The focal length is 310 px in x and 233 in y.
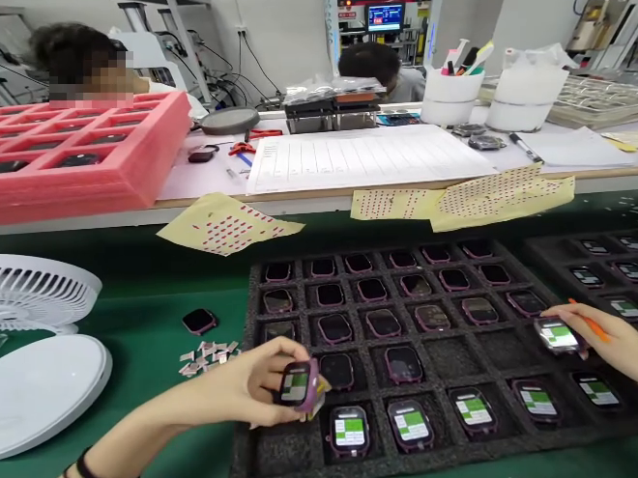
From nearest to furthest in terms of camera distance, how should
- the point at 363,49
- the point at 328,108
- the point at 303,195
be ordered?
the point at 303,195 → the point at 328,108 → the point at 363,49

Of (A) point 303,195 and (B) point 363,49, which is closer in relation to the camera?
(A) point 303,195

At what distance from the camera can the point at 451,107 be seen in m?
0.49

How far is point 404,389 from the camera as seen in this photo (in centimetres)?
35.6

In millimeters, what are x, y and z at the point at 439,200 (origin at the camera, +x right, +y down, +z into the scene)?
(155, -67, 384)

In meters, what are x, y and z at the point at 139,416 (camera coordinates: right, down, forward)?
(-0.138, 0.179, 0.262)

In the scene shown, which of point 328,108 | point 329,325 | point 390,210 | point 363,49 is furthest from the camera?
point 363,49

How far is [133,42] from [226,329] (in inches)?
94.06

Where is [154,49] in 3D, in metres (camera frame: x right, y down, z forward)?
(-0.994, -1.530, 1.772)

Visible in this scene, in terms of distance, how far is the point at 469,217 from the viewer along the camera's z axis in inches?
16.38

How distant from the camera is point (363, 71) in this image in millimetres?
857

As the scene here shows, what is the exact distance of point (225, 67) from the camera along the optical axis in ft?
8.61

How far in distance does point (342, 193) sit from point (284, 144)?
0.18 metres

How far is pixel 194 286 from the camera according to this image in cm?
102.0

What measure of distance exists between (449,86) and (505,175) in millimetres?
245

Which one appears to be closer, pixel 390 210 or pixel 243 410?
pixel 243 410

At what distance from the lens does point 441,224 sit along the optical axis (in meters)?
0.43

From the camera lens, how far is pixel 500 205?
39.8 centimetres

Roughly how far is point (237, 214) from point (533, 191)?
38.1 centimetres

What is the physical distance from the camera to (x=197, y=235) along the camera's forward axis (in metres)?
0.43

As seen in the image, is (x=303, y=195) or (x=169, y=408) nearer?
(x=169, y=408)

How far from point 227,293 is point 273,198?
282 millimetres

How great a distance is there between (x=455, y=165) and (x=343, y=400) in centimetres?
38.3
